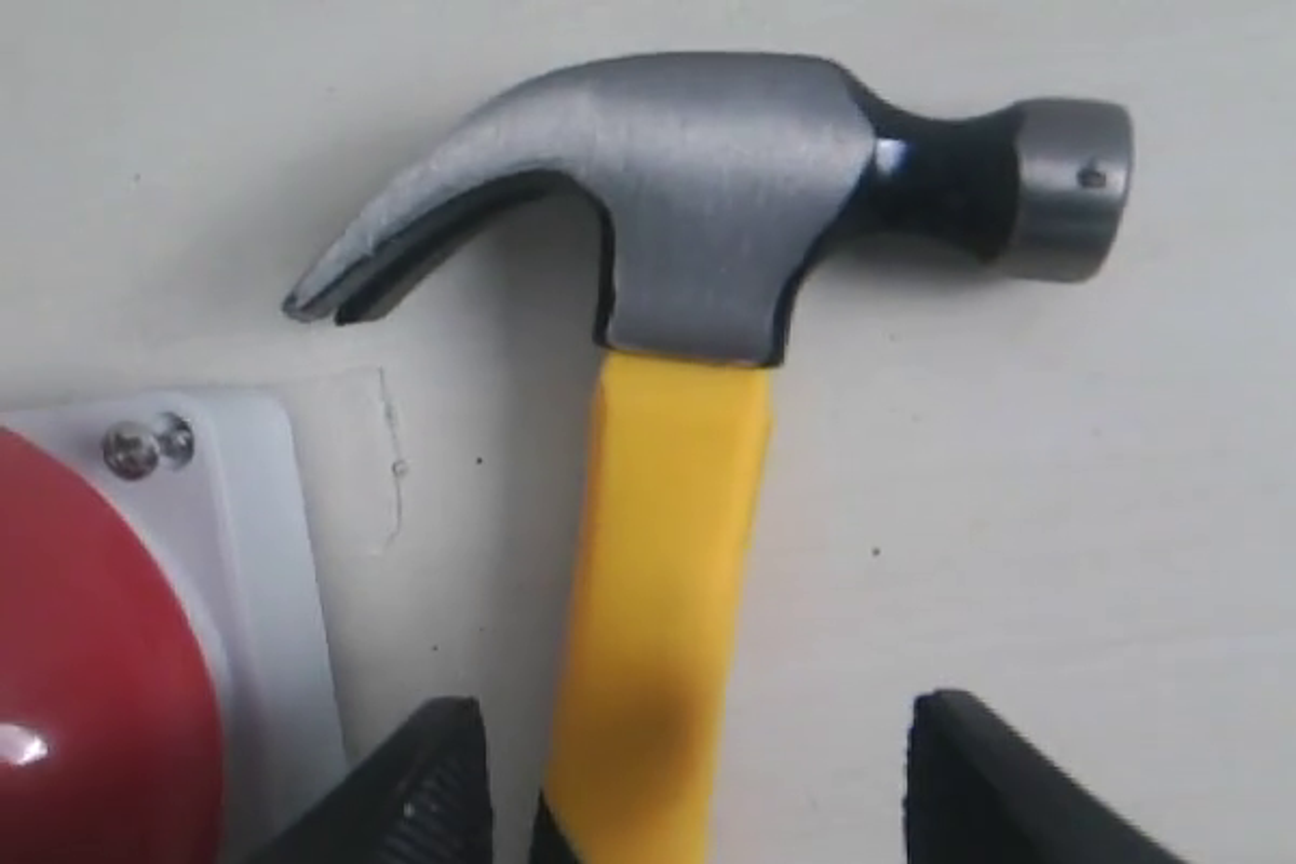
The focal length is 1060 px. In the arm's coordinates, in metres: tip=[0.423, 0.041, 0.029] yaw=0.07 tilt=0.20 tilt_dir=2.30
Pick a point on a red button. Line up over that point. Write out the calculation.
Red button: at (98, 716)
Where the gripper would land: (715, 709)
Gap right in the picture ≈ -0.071 m
Gap up in the picture ≈ 0.002 m
Picture right, in the arm's axes = (cos(yaw), sin(yaw)) = (cos(0.07), sin(0.07)) = (0.998, 0.070)
Picture up, in the arm's axes = (-sin(yaw), cos(yaw)) = (-0.070, 0.998)
Move = gap right × picture right + gap up × picture up = -0.071 × (0.998, 0.070) + 0.002 × (-0.070, 0.998) = (-0.071, -0.003) m
Goal = tip + move = (0.423, 0.041) + (-0.071, -0.003) = (0.352, 0.038) m
Length of the move = √((-0.071)² + (-0.003)²) = 0.071 m
Lined up already (within 0.02 m)? 0.071 ≥ 0.02, so no
